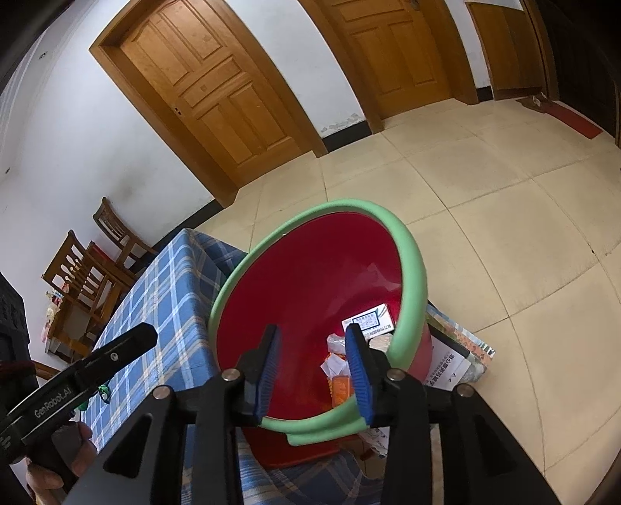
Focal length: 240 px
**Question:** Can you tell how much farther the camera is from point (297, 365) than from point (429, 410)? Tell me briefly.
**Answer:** 310 millimetres farther.

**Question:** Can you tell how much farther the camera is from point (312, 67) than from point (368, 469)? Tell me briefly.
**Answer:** 654 millimetres farther.

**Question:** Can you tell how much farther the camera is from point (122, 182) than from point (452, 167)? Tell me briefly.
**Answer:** 604 millimetres farther.

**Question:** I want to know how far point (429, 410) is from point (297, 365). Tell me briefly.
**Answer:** They're about 335 millimetres apart.

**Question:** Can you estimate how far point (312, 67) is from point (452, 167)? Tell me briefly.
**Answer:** Approximately 1045 millimetres.

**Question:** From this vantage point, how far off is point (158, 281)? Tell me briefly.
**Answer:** Approximately 363 millimetres.

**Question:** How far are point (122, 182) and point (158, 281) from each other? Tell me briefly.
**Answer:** About 2029 millimetres, straight-line.

